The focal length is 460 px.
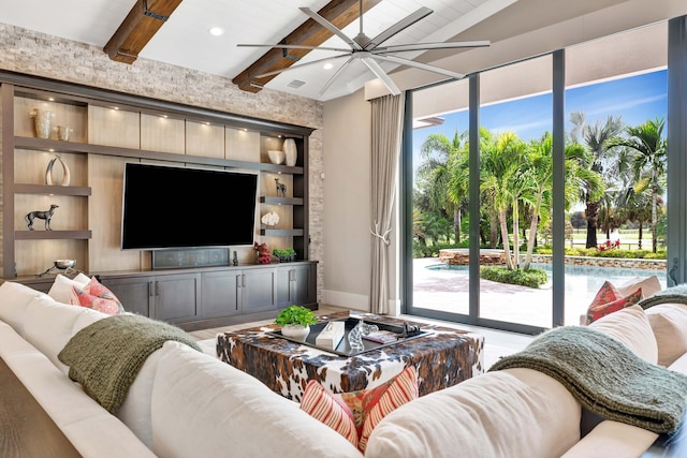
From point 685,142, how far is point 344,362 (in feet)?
11.3

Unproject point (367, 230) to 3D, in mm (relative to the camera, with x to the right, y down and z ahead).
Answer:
(332, 15, 6363)

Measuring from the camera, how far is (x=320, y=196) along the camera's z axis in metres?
7.05

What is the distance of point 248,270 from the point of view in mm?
5695

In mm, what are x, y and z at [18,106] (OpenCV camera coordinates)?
(-3158, -1190, 4496)

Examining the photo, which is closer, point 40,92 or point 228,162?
point 40,92

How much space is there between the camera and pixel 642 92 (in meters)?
4.14

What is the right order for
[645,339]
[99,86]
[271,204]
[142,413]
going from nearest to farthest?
[142,413] → [645,339] → [99,86] → [271,204]

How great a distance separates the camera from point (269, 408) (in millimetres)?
847

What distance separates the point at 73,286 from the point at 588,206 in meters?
4.36

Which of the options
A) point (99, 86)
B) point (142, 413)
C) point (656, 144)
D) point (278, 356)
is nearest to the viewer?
point (142, 413)

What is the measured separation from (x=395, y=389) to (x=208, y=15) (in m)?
4.56

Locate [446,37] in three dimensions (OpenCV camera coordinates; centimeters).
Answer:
(120, -226, 543)

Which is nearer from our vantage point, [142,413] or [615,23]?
[142,413]

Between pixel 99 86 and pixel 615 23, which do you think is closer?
pixel 615 23

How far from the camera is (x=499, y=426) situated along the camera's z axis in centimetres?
81

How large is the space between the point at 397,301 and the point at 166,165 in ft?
10.8

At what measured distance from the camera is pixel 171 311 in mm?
5035

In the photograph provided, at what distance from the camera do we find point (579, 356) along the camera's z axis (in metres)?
1.09

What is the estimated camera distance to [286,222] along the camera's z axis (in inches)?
264

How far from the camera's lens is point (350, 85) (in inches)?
251

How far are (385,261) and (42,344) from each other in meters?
4.51

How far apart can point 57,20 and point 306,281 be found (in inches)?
158
